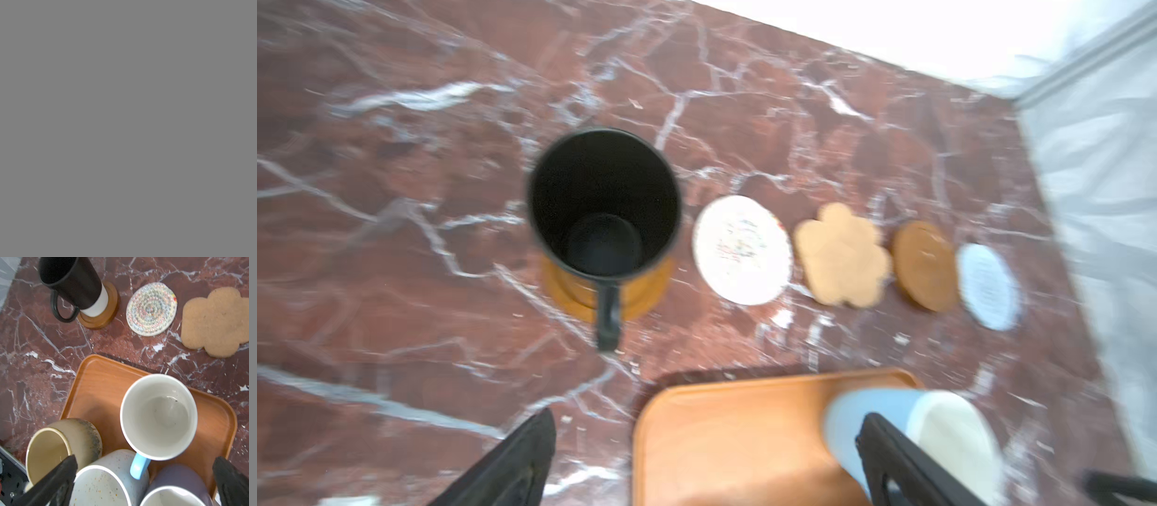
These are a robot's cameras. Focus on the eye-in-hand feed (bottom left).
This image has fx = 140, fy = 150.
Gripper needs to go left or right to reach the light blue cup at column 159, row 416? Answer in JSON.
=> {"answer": "right"}
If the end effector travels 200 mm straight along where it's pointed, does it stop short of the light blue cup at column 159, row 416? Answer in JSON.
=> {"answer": false}
